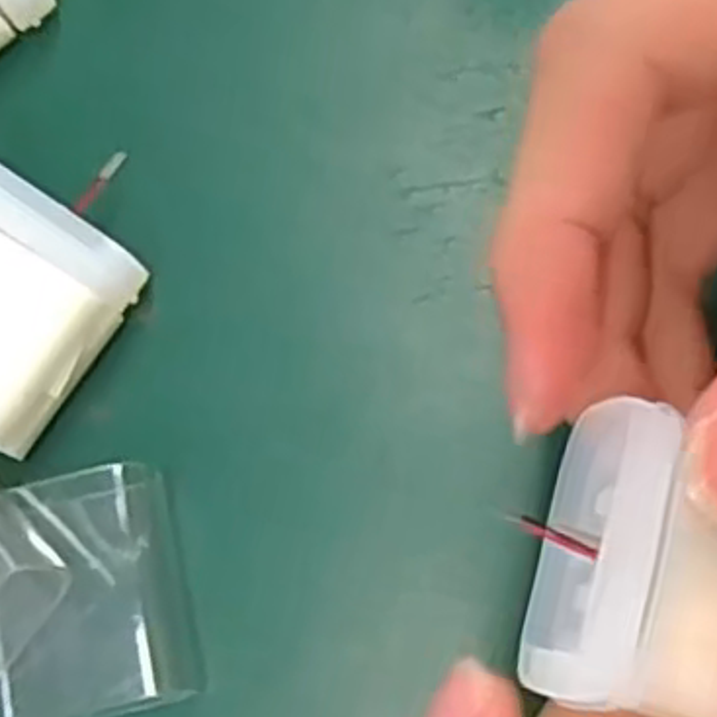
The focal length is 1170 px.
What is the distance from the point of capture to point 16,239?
0.778 ft

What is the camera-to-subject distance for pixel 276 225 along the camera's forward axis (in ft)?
0.810

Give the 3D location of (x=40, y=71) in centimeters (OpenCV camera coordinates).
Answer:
(-6.9, -6.2, 26.7)

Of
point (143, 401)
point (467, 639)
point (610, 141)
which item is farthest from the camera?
point (143, 401)

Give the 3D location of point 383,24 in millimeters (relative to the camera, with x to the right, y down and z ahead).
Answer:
(6, -71, 257)

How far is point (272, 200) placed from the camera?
0.815 ft

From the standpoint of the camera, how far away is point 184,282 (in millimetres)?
246

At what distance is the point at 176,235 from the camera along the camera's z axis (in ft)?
0.814

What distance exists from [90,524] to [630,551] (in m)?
0.119

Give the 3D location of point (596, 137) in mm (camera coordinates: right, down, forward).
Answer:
(30, -27, 147)

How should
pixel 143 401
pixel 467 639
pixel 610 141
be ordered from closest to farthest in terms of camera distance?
pixel 610 141 → pixel 467 639 → pixel 143 401

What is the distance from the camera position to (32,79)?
26.7 cm

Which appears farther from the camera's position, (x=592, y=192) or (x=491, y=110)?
(x=491, y=110)

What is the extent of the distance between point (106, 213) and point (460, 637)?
11.3 centimetres

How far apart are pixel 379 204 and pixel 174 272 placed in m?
0.045

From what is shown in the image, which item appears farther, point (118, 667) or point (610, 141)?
point (118, 667)

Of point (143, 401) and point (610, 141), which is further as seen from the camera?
point (143, 401)

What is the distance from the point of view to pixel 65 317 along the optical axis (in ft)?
0.757

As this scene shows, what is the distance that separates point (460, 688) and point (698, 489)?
0.042 meters

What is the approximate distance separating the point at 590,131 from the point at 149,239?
12.4 cm

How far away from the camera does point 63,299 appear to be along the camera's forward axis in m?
0.231

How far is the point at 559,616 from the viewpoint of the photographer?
15.7cm
